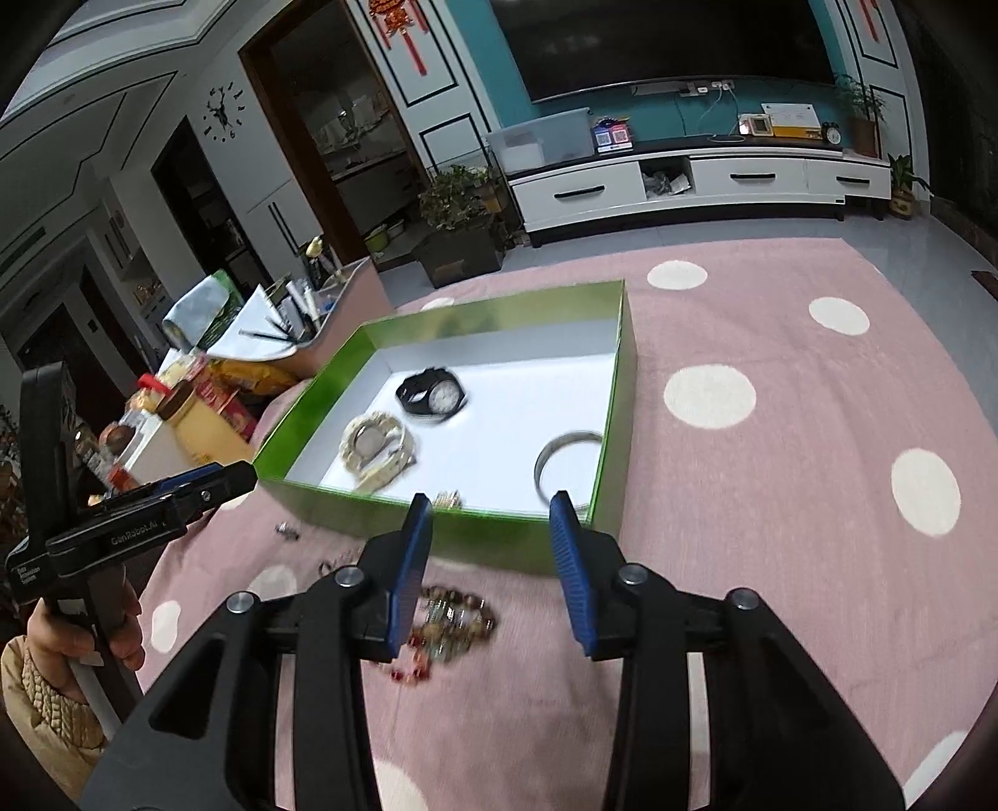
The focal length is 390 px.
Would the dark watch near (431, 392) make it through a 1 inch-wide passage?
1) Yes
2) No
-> 2)
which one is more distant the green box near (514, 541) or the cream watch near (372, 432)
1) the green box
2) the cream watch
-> 2)
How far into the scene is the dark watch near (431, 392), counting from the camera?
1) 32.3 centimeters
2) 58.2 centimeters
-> 1)
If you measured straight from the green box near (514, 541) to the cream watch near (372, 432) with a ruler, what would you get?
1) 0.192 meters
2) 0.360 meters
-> 1)
